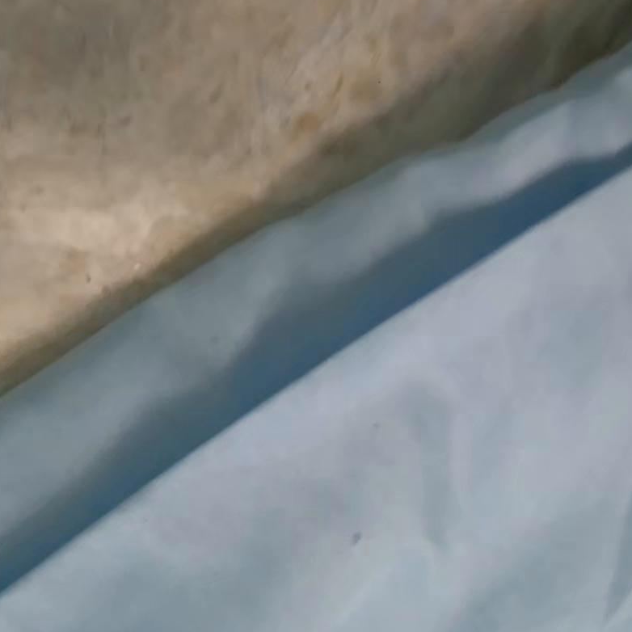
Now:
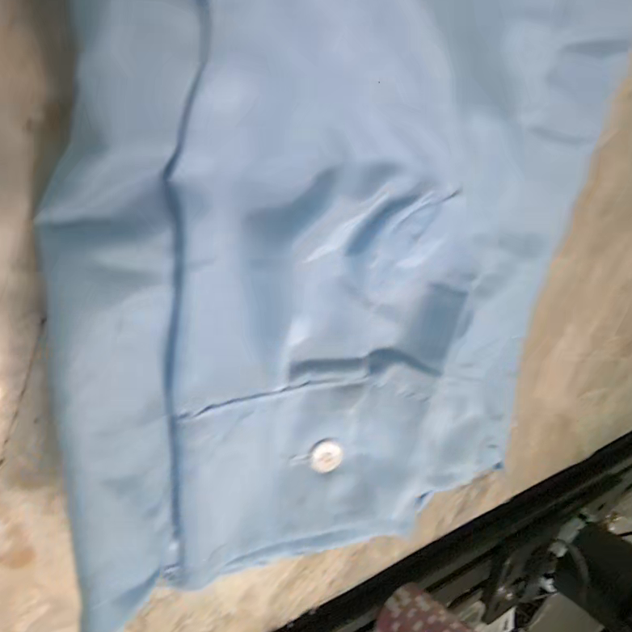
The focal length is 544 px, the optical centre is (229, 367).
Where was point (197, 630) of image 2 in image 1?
out of view
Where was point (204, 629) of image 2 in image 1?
out of view
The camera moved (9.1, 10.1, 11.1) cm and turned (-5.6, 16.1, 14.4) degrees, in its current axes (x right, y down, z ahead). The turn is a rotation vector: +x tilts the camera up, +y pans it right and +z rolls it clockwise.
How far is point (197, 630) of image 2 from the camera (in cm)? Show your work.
In image 1: out of view, so can't triangulate
Estimated depth ≈ 23.7 cm
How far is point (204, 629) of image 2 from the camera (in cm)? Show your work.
In image 1: out of view, so can't triangulate
Estimated depth ≈ 23.9 cm
